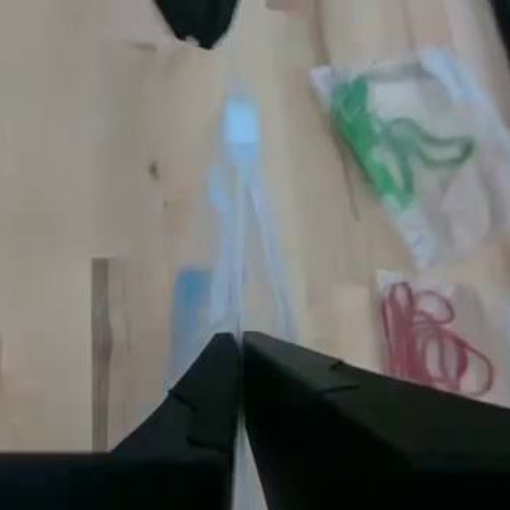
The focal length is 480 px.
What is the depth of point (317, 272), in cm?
30.5
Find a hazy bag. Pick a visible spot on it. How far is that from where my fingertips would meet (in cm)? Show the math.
Where the fingertips would meet: at (234, 351), depth ≈ 10.9 cm
Hazy bag: at (454, 179), depth ≈ 35.7 cm
Forward = object depth − fingertip depth = 35.7 − 10.9 = 24.8 cm
Right of the fingertips ≈ 18.9 cm
Down from the fingertips ≈ -8.6 cm
Total distance = √(forward² + right² + down²) = √(24.8² + 18.9² + (-8.6)²) = 32.3 cm
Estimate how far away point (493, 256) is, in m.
0.34
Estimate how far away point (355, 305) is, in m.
0.30
